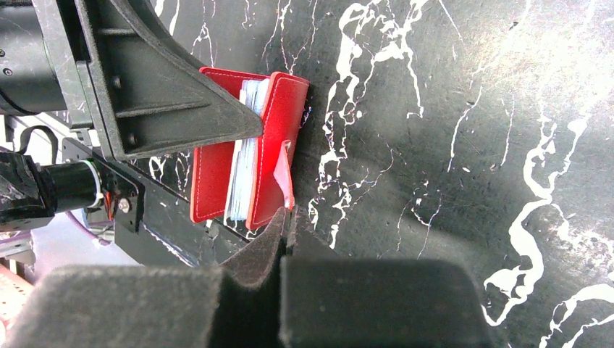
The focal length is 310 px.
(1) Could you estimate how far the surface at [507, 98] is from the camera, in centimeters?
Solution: approximately 18 centimeters
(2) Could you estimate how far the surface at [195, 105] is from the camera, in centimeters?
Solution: approximately 18 centimeters
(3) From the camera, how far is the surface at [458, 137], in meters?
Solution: approximately 0.19 meters
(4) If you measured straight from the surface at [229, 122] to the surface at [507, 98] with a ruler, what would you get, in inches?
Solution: approximately 6 inches
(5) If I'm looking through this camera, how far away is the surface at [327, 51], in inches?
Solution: approximately 9 inches
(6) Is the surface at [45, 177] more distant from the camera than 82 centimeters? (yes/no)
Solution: no
